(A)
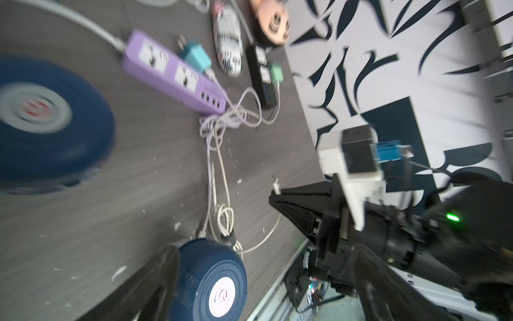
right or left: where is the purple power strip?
left
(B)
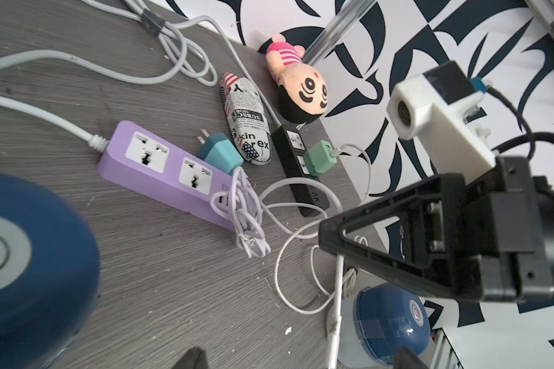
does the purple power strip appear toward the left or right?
left
